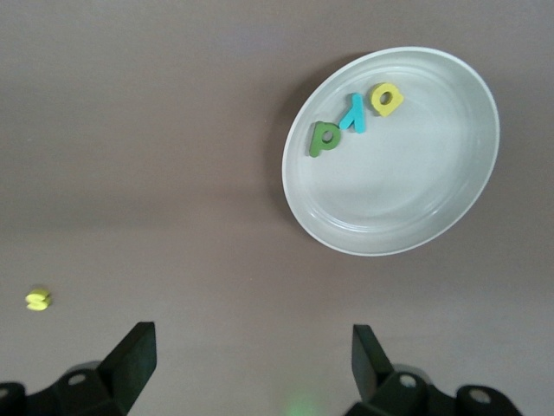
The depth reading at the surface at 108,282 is 38.1 cm.
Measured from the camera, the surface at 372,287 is 40.6 cm away.
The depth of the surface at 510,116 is 31.4 cm.
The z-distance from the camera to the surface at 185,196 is 33.5 cm.
